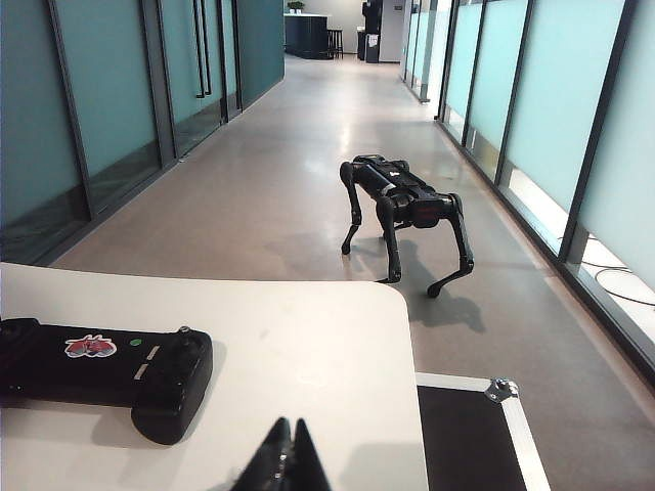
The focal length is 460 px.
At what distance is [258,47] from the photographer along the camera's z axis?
18.197ft

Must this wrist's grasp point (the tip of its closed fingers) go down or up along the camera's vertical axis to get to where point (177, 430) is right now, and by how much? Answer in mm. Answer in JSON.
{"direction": "down", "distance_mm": 107}

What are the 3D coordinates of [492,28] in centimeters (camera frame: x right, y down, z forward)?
(112.6, -152.7, 330.7)

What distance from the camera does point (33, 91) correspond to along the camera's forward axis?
187.9cm

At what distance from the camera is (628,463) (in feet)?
3.921

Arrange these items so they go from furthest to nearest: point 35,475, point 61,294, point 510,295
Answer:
point 510,295 > point 61,294 > point 35,475

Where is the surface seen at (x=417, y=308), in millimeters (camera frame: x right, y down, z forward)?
(327, 252, 1819)

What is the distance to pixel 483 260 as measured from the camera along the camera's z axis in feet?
7.291

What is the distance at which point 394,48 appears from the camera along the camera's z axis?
7075mm

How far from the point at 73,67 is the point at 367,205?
65.31 inches

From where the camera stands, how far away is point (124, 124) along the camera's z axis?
2663 millimetres

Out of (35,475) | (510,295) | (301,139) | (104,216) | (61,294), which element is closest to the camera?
(35,475)

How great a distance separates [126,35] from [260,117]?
7.965 feet

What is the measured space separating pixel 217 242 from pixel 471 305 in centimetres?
121.9

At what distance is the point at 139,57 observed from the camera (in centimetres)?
280.1

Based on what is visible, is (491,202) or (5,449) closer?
(5,449)

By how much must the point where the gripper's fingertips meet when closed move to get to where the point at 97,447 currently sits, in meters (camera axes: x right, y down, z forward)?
(-0.175, 0.122, 0.269)

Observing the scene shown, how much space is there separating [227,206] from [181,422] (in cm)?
243.3

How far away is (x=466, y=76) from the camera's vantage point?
3975 mm

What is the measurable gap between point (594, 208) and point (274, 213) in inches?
62.19

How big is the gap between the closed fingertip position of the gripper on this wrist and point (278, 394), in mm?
344

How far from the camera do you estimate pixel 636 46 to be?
164.8 centimetres

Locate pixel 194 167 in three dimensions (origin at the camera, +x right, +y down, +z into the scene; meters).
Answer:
(-1.003, -0.556, 3.376)

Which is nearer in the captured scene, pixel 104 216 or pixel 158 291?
pixel 158 291

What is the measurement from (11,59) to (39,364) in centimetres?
182.0

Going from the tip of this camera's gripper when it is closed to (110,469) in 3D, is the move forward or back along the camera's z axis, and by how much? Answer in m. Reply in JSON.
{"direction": "forward", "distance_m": 0.252}

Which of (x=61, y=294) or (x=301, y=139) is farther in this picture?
(x=301, y=139)
